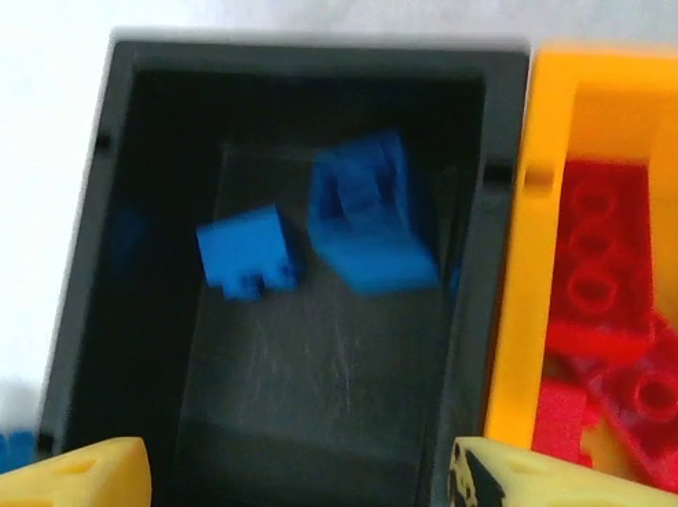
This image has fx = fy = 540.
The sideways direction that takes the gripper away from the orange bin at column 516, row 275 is left.
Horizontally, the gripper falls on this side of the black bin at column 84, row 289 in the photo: right
